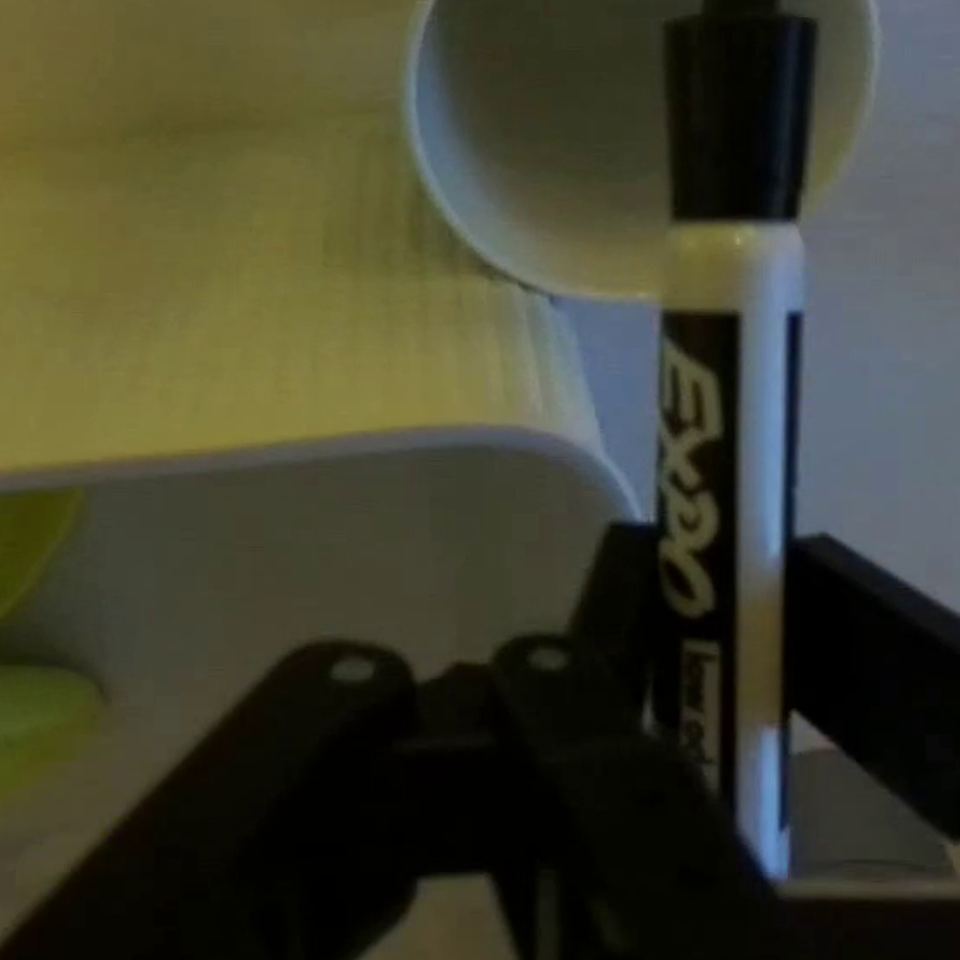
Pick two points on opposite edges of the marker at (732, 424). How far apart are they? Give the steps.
True size ~ 1.5 cm
Edges: (660, 422), (794, 427)
Size in pixels = sqrt((794 - 660)**2 + (427 - 422)**2) = 134 px
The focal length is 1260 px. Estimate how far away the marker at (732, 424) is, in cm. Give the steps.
Depth = focal length * true size / size in pixels = 1260 * 1.5 / 134 = 14.1 cm
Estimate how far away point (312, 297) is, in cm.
23.3
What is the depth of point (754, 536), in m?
0.15
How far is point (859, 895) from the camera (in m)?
0.10
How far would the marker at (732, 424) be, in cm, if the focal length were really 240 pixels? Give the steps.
Depth = focal length * true size / size in pixels = 240 * 1.5 / 134 = 2.7 cm
